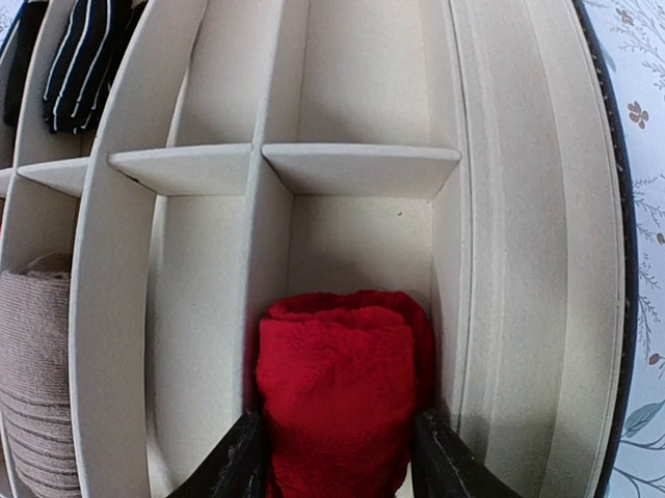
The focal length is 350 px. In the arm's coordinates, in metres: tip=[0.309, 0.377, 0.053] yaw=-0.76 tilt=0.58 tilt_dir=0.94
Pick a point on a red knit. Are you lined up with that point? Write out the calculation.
Red knit: pixel (345, 370)
Spot straight below the gripper: (339, 427)
Offset right in the image ≈ 0.003 m
Offset up in the image ≈ 0.019 m
Image right, in the arm's axes = (cos(yaw), sin(yaw)) = (cos(-0.76), sin(-0.76)) = (0.725, -0.689)
Image up, in the arm's axes = (-sin(yaw), cos(yaw)) = (0.689, 0.725)
Move = offset right × image right + offset up × image up = 0.003 × (0.725, -0.689) + 0.019 × (0.689, 0.725) = (0.015, 0.012) m
Target = tip + move = (0.309, 0.377) + (0.015, 0.012) = (0.324, 0.389) m
Length of the move = √(0.015² + 0.012²) = 0.019 m
Lined up (within 0.02 m)? 0.019 < 0.02, so yes
